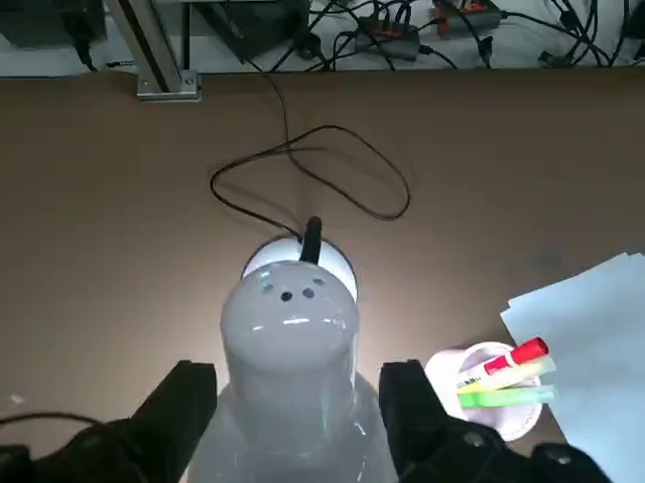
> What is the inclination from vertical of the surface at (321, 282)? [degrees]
49 deg
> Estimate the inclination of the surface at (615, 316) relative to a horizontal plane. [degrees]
1 deg
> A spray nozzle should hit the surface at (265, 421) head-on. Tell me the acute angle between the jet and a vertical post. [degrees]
52 deg
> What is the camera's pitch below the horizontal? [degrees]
72 deg
